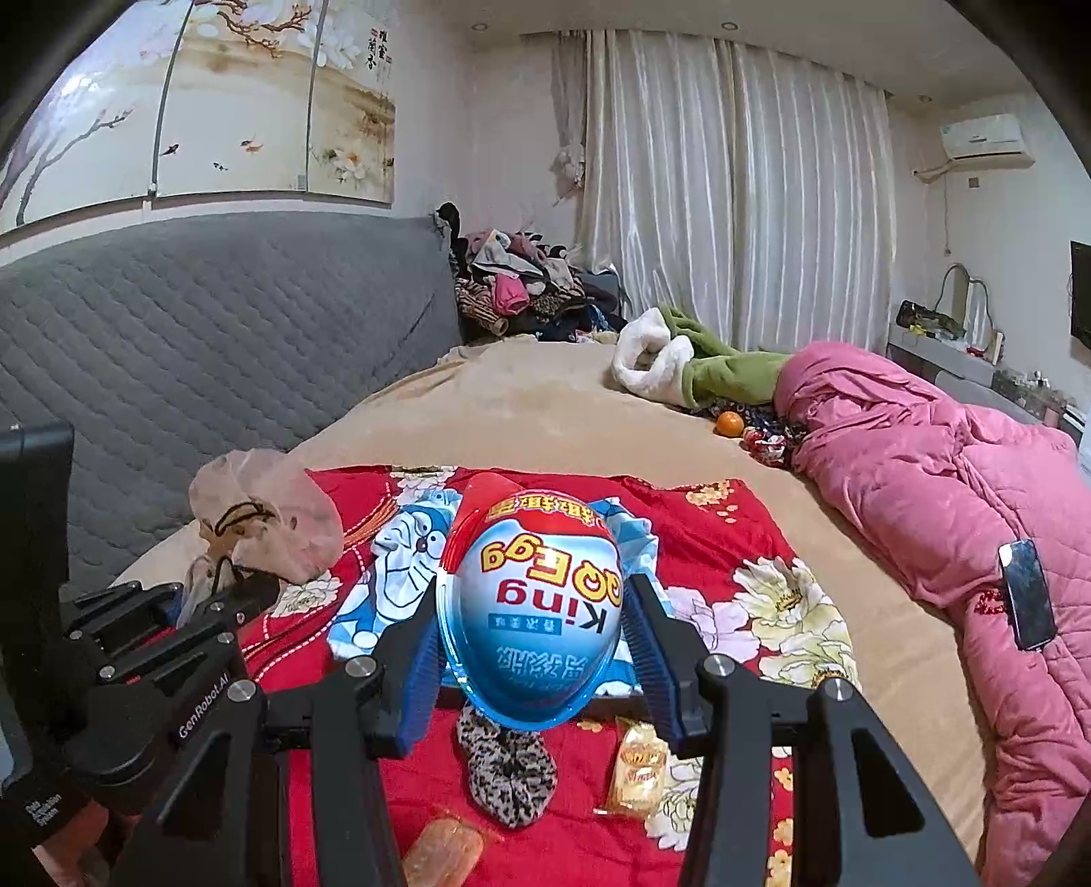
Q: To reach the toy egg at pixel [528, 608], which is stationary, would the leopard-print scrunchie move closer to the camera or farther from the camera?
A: closer
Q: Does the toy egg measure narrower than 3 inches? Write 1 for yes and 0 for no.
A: 1
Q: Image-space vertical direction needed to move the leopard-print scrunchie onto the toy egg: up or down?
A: up
